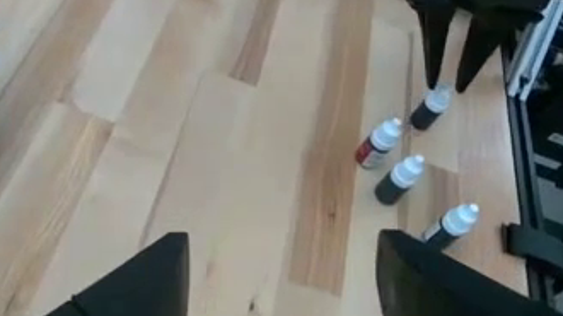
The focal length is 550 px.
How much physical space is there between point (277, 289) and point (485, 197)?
0.673 feet

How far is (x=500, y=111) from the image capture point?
0.53 m

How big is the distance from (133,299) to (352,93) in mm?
415

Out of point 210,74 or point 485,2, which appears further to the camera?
point 210,74

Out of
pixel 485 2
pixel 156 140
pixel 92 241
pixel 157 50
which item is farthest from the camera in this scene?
pixel 157 50

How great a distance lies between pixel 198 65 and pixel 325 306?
207 millimetres

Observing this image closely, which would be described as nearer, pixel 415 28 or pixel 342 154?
pixel 342 154

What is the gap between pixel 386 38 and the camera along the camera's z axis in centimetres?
53.5

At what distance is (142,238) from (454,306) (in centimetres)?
28.4

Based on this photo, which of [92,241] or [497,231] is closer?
[92,241]

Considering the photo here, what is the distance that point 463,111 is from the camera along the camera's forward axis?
20.09 inches

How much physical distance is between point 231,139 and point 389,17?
24.3 centimetres

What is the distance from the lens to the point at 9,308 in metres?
0.29

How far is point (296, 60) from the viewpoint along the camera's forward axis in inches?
18.67

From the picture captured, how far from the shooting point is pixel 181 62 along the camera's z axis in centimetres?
43.1

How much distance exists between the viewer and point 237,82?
1.435ft

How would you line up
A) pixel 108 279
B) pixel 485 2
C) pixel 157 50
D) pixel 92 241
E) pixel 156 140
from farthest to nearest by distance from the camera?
pixel 157 50 → pixel 156 140 → pixel 485 2 → pixel 92 241 → pixel 108 279

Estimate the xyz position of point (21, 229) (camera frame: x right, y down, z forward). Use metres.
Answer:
(-0.153, 0.042, 0.312)

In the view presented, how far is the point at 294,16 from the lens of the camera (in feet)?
1.67

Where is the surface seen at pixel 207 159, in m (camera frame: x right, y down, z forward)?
(-0.053, 0.001, 0.386)

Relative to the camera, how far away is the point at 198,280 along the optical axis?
1.093ft

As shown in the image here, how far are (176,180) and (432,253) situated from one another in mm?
290

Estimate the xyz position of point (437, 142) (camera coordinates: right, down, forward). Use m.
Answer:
(0.129, -0.013, 0.475)
